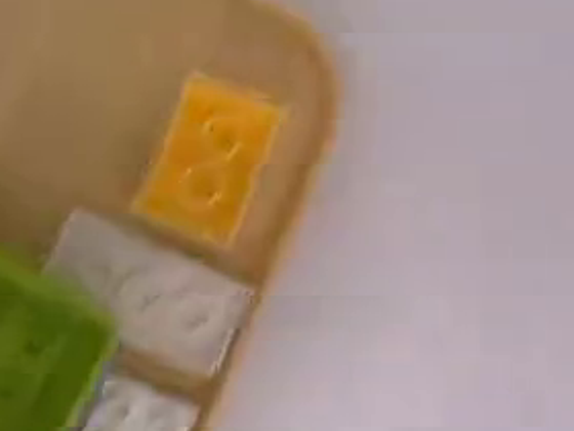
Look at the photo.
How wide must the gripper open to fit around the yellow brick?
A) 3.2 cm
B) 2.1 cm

A)

